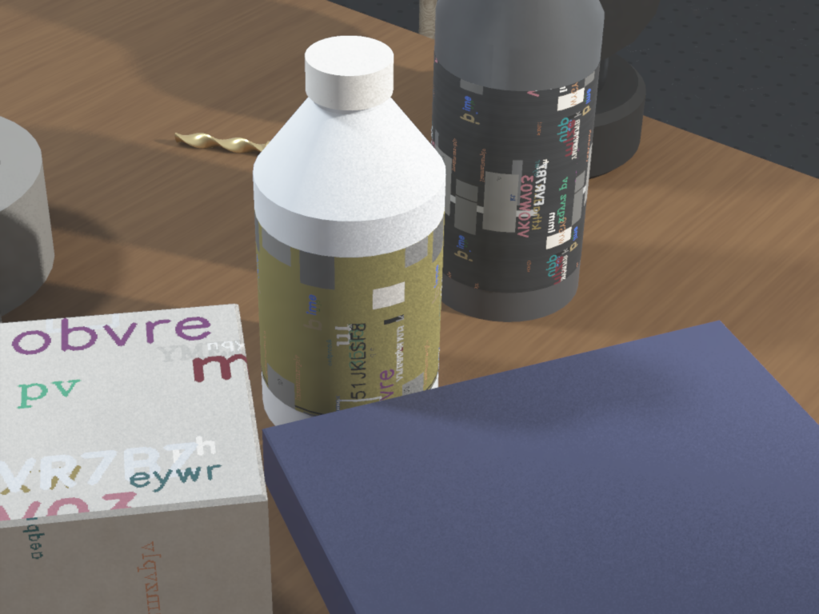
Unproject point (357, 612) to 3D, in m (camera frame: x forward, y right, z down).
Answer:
(0.501, -0.016, 0.095)

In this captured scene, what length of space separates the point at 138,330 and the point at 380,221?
0.259 metres

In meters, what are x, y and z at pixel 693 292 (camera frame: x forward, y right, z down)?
(0.693, 0.123, -0.006)

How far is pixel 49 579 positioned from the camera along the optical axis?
0.259 m

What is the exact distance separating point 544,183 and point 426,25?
1957 millimetres

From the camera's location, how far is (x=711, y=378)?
0.601m

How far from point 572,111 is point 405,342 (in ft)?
0.383

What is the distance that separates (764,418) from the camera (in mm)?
582

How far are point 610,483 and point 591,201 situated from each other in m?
0.229

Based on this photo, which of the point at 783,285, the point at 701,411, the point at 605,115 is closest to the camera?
the point at 701,411

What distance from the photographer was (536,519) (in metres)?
0.537

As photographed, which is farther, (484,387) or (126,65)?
(126,65)

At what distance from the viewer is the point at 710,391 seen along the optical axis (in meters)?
0.595

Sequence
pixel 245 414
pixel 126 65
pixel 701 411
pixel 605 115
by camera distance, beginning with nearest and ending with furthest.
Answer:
pixel 245 414 → pixel 701 411 → pixel 605 115 → pixel 126 65

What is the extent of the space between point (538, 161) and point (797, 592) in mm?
202

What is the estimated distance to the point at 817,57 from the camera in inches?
113.93

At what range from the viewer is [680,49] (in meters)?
2.907

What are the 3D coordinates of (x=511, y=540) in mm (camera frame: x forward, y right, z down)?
(528, 34, 77)

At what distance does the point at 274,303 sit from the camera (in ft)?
1.897

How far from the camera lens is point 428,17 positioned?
2.543 m

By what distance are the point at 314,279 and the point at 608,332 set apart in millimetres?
160

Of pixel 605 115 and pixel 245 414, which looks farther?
pixel 605 115

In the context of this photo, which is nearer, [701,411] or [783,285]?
[701,411]
